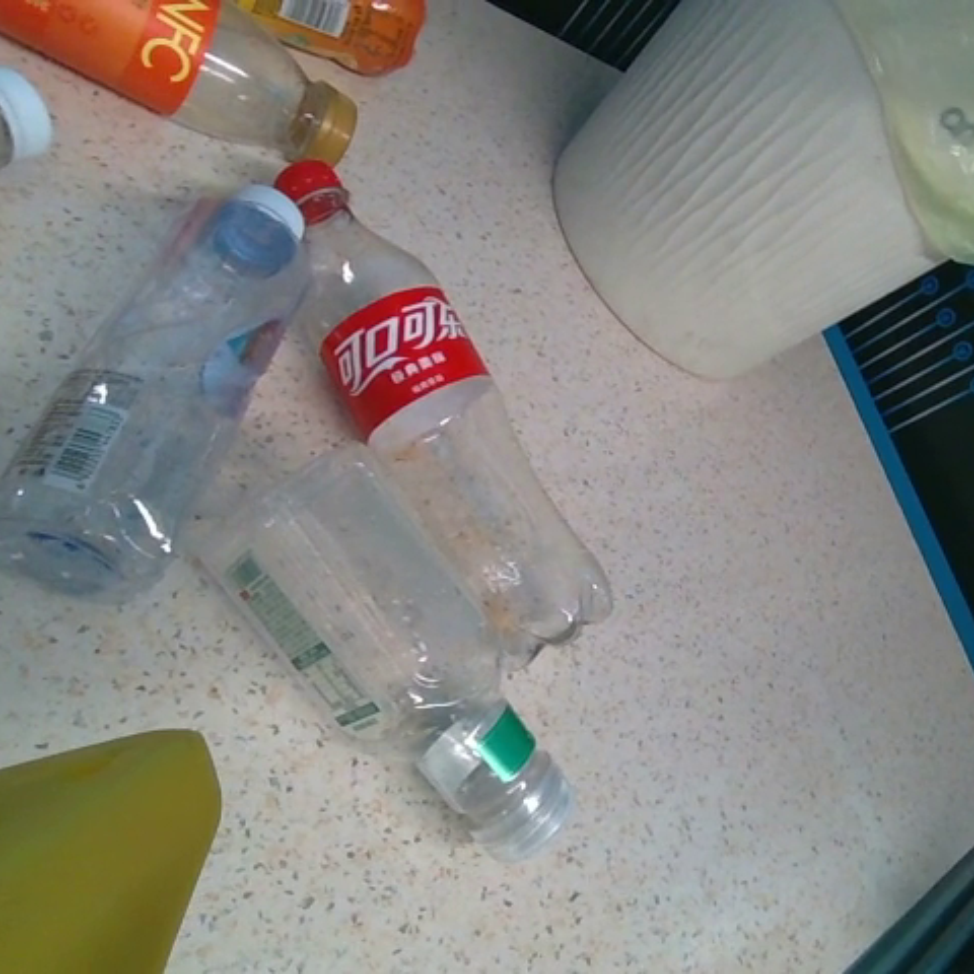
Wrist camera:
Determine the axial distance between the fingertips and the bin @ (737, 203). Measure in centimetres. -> 40.4
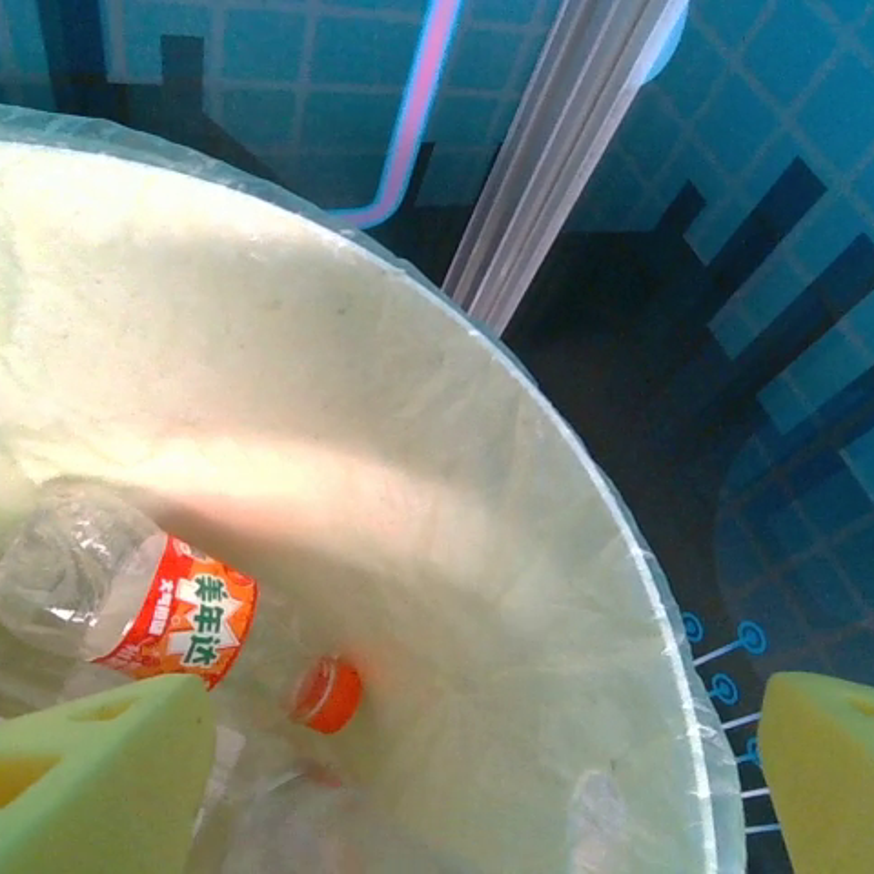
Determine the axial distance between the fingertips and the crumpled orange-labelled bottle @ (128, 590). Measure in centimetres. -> 13.8
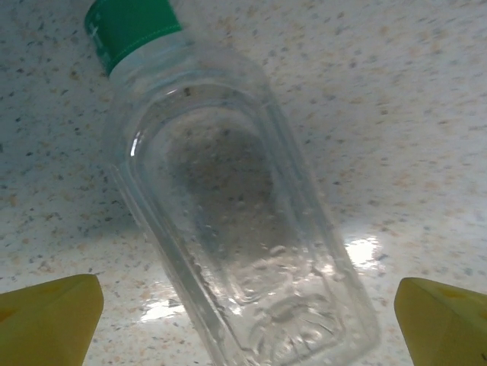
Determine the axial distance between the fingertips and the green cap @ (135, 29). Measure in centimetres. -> 3.1
